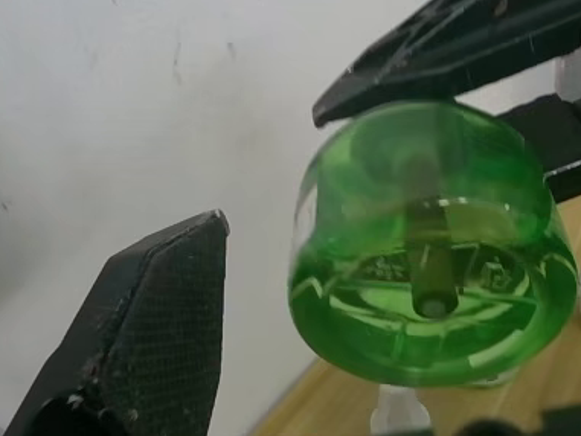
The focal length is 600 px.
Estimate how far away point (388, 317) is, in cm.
10.8
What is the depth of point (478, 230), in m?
0.101
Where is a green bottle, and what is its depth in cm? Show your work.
Location: (435, 267)
Edge pixels: (432, 102), (432, 384)
Apparent size = 384 - 102 = 282 px
Actual size: about 5.3 cm
Depth = focal length * actual size / apparent size = 600 * 5.3 / 282 = 11.3 cm
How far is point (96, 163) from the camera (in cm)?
27.1
